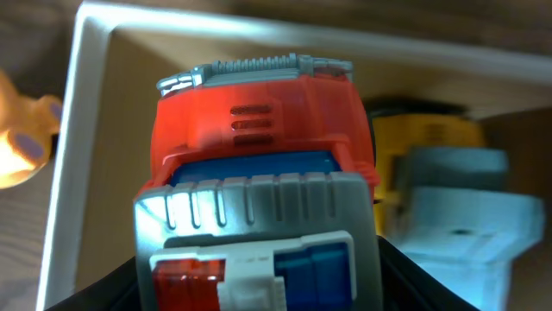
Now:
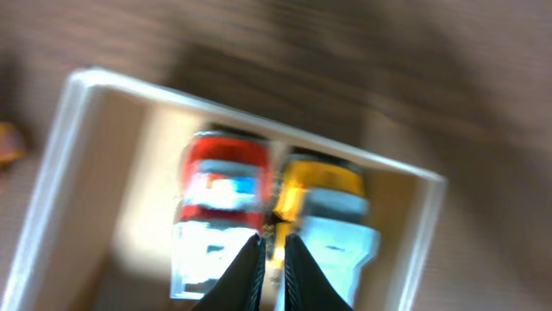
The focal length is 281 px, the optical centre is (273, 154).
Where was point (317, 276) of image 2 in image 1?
on the gripper
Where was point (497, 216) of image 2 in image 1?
out of view
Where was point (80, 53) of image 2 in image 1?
hidden
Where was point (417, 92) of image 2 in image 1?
out of view
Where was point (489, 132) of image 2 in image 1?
out of view
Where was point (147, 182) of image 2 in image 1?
hidden
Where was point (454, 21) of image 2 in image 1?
out of view
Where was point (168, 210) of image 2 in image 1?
hidden
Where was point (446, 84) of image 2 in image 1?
out of view
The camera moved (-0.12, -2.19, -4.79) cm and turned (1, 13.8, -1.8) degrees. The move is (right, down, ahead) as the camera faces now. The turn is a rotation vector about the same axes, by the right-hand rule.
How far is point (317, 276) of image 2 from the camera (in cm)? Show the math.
Match in image 1: it moves with the camera, so can't triangulate
Estimated depth ≈ 6.5 cm
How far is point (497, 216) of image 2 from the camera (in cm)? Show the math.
Match in image 1: out of view, so can't triangulate
Estimated depth ≈ 26.6 cm
